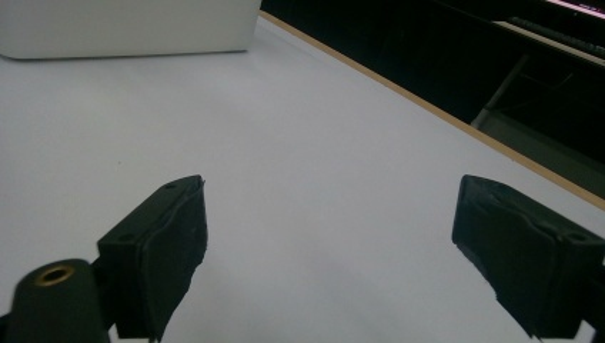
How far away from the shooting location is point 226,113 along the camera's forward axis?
0.292 metres

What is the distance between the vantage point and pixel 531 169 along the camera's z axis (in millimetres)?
425

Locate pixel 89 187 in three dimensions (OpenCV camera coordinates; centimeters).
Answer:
(-12.8, 1.0, 18.6)

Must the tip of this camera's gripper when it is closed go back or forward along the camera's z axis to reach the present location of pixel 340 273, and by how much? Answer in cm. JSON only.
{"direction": "forward", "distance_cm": 7.7}

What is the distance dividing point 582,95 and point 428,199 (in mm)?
1679

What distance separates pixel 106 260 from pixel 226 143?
0.657 ft

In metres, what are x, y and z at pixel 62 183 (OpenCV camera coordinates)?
(-0.142, 0.007, 0.183)

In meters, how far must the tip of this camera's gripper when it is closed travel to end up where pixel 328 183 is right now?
0.141

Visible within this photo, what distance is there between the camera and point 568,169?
143.0cm

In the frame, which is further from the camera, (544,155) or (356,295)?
(544,155)

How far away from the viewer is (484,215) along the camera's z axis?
0.081 metres

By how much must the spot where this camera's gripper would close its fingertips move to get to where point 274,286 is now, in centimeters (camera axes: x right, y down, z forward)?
(-2.4, 5.7, 5.8)

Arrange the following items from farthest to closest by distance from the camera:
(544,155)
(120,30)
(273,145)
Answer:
(544,155)
(120,30)
(273,145)

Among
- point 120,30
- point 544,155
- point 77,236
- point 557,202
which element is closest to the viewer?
point 77,236

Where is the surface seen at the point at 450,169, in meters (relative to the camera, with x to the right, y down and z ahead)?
(0.158, -0.002, 0.330)

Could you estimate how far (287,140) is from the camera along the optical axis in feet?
0.931

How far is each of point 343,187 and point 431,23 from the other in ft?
5.519

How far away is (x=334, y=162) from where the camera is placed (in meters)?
0.280

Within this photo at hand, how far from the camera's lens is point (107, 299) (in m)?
0.061

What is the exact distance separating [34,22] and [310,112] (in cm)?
25.1

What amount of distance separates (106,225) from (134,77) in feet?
0.590

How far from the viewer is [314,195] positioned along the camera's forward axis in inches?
9.37

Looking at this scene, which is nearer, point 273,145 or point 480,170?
point 273,145

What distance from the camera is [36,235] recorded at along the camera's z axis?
155mm

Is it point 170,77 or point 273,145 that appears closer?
point 273,145

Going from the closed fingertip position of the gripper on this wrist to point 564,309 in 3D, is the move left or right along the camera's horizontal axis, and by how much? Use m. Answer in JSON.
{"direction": "right", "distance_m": 0.046}

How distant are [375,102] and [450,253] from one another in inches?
9.54
